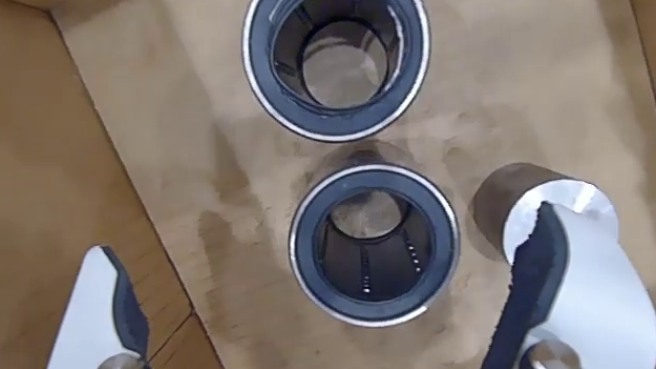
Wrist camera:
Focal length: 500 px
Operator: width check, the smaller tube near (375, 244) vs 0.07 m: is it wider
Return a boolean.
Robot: False
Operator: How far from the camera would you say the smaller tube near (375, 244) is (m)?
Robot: Looks like 0.205 m.
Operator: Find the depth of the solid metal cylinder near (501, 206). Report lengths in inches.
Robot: I'd say 6.8 in.
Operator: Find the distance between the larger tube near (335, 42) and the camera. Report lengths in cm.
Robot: That's 19.5 cm.
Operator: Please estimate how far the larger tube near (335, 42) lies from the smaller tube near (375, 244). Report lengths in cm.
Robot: Best guess: 8.1 cm.
